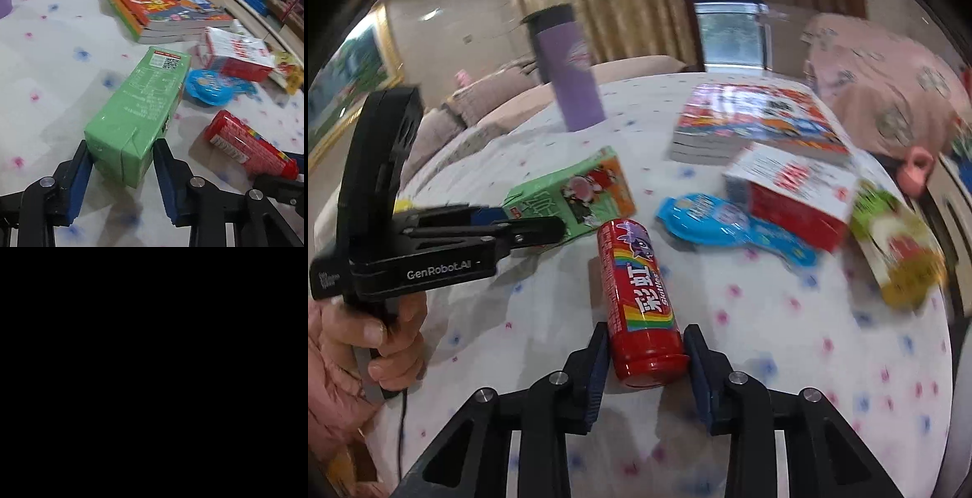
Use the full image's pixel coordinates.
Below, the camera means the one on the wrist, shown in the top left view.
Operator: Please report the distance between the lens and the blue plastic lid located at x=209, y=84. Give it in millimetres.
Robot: about 183 mm
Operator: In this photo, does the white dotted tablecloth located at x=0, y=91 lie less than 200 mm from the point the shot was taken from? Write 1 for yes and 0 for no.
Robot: 1
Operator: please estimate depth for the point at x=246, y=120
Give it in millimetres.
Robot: about 195 mm
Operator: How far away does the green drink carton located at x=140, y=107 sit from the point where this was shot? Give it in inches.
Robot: about 4.2 in
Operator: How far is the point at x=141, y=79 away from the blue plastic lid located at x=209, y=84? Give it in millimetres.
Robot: about 88 mm
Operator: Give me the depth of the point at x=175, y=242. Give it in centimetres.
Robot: about 12.0 cm
